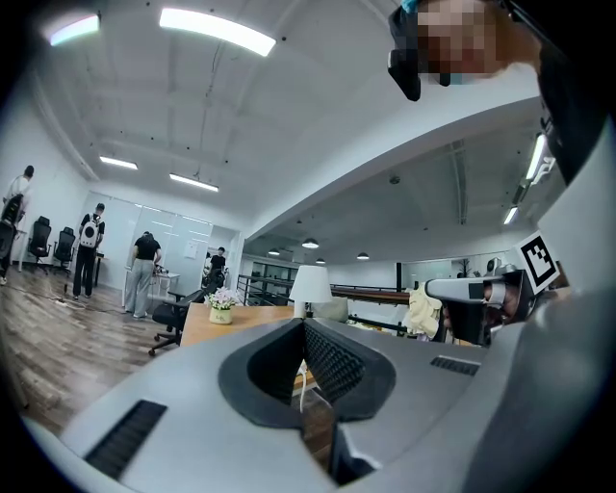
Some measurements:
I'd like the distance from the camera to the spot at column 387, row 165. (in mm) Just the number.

1191

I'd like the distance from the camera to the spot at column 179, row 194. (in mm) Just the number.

3259

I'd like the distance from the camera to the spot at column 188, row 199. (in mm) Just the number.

3420

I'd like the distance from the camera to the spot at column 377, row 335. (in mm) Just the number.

69

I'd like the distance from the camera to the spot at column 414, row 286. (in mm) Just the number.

5064

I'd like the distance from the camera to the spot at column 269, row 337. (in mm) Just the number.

74

